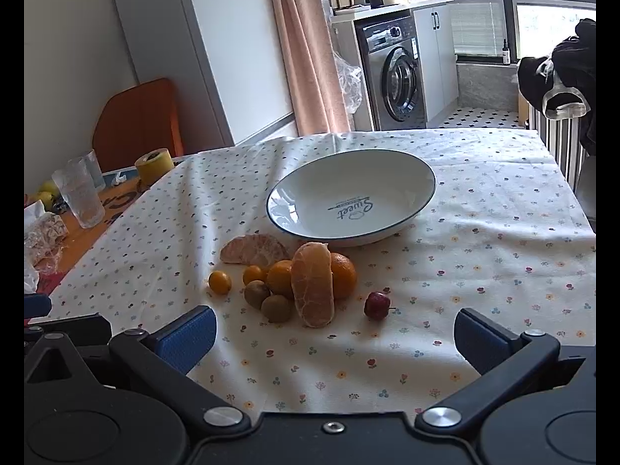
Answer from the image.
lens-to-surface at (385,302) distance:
31.2 cm
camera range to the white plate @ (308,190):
50.5 cm
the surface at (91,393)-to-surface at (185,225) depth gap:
47.9 cm
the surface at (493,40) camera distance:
234.1 cm
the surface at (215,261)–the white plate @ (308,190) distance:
15.7 cm
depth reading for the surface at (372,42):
169.9 cm
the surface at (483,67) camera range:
243.4 cm
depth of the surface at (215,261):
45.1 cm
